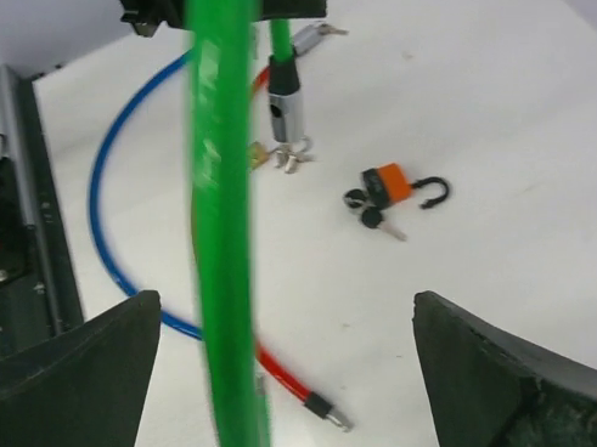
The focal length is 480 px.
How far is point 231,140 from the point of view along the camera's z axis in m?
0.08

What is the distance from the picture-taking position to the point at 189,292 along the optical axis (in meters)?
0.53

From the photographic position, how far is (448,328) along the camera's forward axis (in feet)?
0.38

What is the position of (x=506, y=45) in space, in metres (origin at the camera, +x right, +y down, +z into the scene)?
(0.258, -0.221, 0.601)

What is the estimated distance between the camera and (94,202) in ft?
2.00

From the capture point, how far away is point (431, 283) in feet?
1.59

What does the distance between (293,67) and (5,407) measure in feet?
0.82

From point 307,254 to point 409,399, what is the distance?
18.2 cm

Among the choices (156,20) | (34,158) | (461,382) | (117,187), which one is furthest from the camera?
(34,158)

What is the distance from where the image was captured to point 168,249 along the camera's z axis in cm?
55.9

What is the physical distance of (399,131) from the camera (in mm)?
574

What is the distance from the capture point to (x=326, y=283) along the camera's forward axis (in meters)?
0.51

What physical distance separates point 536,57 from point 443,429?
0.59m

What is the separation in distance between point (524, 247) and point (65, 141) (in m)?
0.61

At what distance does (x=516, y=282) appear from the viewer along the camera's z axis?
47.0 cm

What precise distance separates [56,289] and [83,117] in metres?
0.26

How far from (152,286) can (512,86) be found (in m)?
0.48

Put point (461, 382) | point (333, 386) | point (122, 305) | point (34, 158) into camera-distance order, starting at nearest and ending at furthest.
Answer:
point (461, 382) → point (122, 305) → point (333, 386) → point (34, 158)

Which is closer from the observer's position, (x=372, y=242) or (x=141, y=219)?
(x=372, y=242)

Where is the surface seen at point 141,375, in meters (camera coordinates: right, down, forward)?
(-0.043, 0.042, 0.128)

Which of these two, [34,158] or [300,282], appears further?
[34,158]

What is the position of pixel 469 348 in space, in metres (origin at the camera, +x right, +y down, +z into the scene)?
(0.037, 0.027, 0.103)

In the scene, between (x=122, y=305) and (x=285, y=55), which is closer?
(x=122, y=305)
